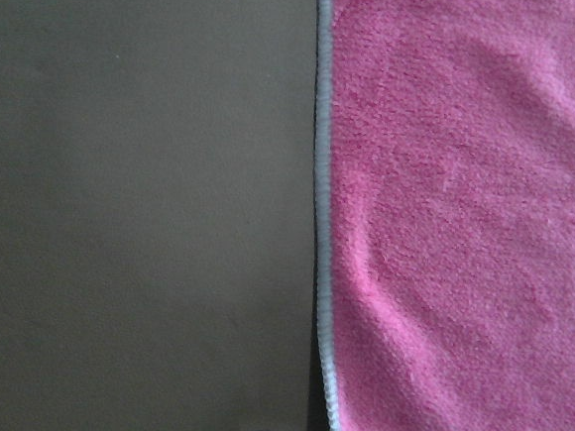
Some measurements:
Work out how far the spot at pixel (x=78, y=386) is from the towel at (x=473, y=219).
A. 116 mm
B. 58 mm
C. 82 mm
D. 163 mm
D
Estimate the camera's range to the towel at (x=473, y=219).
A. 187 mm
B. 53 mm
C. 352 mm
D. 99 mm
A
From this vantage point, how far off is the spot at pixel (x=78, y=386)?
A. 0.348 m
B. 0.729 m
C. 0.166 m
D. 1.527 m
C
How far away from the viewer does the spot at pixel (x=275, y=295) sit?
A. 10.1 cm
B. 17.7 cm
B
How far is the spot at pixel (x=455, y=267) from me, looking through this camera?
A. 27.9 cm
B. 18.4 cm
B
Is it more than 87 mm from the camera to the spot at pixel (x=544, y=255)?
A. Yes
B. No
A
